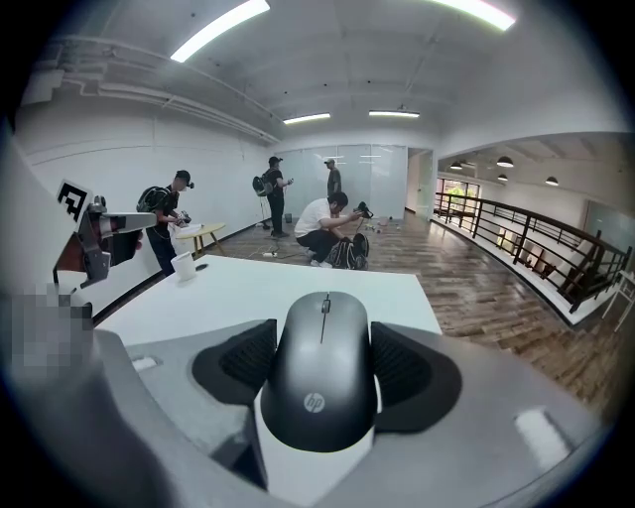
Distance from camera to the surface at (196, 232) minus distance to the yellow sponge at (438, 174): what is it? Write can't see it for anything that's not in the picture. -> can't see it
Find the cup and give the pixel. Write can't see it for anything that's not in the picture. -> (182, 265)
